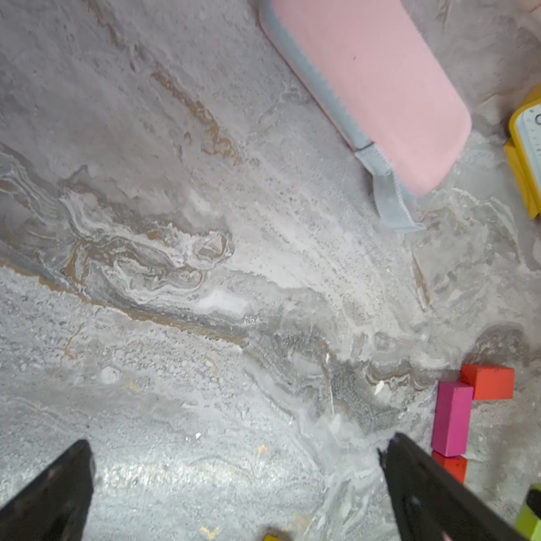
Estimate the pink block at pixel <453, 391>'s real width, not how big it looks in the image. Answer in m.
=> ~0.03 m
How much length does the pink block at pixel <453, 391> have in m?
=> ~0.06 m
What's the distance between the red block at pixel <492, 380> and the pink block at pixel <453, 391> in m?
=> ~0.05 m
